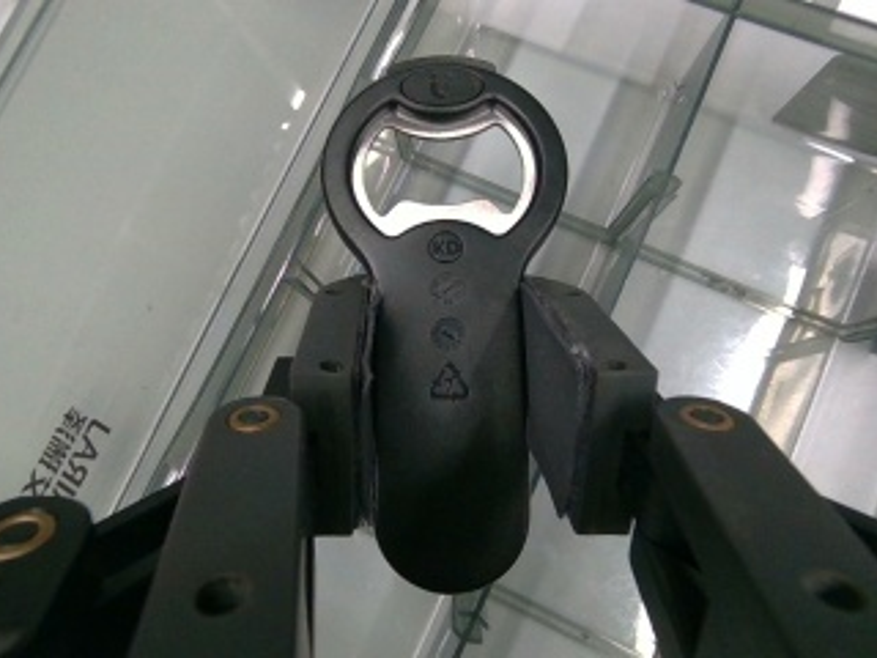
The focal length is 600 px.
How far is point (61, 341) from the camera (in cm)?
17.3
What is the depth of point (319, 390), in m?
0.08
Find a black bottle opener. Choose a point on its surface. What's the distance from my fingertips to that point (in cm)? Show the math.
Where the fingertips would meet: pixel (463, 339), depth ≈ 11.2 cm
Black bottle opener: pixel (445, 253), depth ≈ 9.2 cm
Ahead = object depth − fingertip depth = 9.2 − 11.2 = -2.0 cm
Right of the fingertips ≈ -0.5 cm
Down from the fingertips ≈ -1.4 cm
Distance = √(ahead² + right² + down²) = √((-2.0)² + (-0.5)² + (-1.4)²) = 2.5 cm
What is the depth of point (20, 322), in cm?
17.5
